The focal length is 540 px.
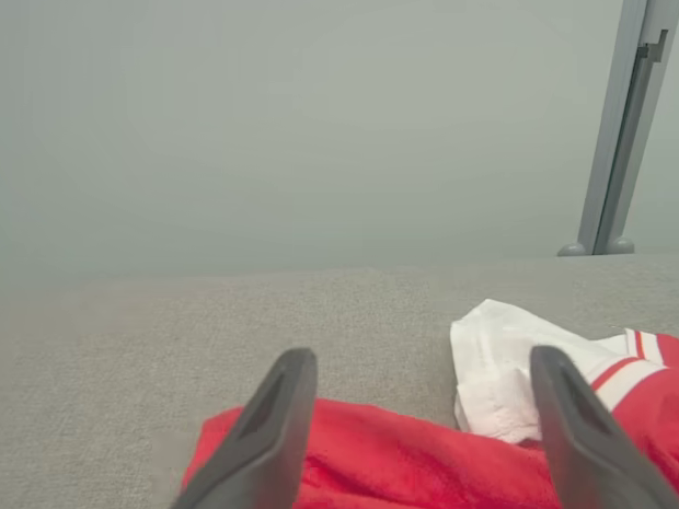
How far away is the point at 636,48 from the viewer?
0.61 metres

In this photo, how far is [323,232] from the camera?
0.69 metres

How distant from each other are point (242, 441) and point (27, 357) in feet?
0.99

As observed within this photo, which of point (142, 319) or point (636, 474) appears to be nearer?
point (636, 474)

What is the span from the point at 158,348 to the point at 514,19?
0.50 m

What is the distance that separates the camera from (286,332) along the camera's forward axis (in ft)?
1.09

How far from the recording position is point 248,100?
24.45 inches

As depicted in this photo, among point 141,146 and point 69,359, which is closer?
point 69,359

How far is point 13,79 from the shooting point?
0.60 metres

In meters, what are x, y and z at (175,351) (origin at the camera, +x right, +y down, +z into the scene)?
(-0.092, 0.057, 0.321)

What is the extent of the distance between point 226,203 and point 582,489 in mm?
625

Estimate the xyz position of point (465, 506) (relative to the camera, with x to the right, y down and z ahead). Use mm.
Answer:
(44, 89, 175)

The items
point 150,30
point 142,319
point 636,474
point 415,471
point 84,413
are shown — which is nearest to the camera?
point 636,474

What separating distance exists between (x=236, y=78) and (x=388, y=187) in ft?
0.66

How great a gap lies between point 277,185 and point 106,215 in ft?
0.64

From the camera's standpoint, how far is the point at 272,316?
1.146 ft

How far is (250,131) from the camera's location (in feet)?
2.08

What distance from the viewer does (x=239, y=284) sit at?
1.323 feet

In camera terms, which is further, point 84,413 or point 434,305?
point 434,305

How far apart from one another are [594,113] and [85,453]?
62.7cm

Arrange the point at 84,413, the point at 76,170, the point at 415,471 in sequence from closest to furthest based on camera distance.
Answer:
the point at 415,471, the point at 84,413, the point at 76,170

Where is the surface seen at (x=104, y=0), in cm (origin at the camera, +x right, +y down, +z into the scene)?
(-21.9, -23.8, 57.8)

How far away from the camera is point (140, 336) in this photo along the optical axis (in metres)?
0.34
